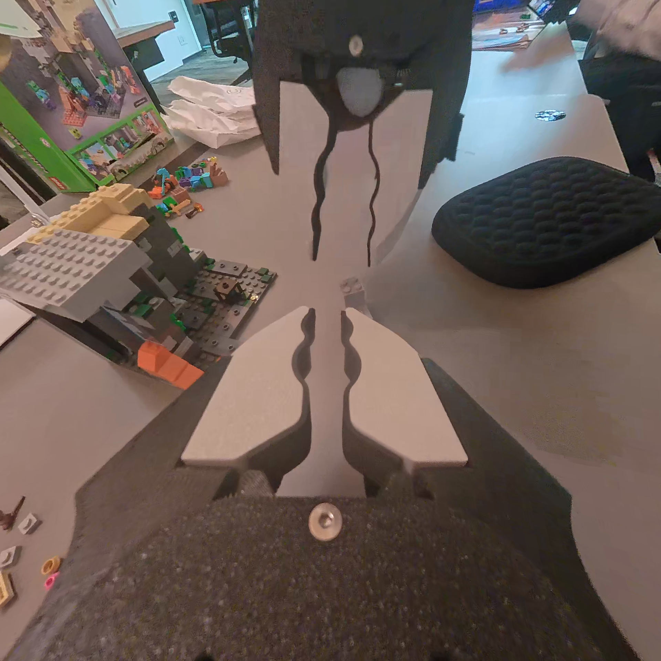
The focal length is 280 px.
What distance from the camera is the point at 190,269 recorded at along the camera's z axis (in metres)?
0.268

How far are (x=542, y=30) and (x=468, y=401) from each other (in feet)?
3.406

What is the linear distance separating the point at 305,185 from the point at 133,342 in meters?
0.156

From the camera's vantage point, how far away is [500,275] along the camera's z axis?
217 millimetres

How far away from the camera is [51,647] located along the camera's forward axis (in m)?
0.036

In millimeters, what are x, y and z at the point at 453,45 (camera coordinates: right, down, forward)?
(52, -119, 116)

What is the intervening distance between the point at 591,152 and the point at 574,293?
0.227 m

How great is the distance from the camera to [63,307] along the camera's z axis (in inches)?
5.13

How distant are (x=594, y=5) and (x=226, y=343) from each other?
97.7 cm

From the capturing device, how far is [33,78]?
34.3cm

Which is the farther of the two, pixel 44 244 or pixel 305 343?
pixel 44 244

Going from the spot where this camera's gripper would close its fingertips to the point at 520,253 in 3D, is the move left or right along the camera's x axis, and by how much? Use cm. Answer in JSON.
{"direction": "right", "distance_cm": 14.8}

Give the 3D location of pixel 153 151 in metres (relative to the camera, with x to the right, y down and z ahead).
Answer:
(-0.310, -0.313, 0.486)

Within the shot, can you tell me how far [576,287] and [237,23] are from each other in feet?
11.840

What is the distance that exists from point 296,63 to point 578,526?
256 millimetres

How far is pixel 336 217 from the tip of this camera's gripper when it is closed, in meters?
0.202

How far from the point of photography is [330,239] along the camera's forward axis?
0.287m

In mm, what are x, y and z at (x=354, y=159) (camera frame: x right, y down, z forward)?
(33, -236, 382)

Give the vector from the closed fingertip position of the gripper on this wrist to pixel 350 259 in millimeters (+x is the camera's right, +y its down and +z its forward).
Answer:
(21, -59, 121)

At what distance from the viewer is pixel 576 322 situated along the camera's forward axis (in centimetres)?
19.4

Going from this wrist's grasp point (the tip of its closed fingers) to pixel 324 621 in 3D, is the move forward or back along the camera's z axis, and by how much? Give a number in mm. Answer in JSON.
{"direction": "back", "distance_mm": 105}

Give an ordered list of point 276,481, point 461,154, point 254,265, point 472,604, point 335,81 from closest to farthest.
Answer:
point 472,604 → point 276,481 → point 335,81 → point 254,265 → point 461,154

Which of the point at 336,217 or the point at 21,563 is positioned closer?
the point at 21,563

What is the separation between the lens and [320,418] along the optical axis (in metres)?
0.180

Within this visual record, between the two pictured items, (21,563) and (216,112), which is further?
(216,112)

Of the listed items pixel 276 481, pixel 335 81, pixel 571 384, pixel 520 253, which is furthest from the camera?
pixel 520 253

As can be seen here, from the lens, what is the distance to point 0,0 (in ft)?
0.839
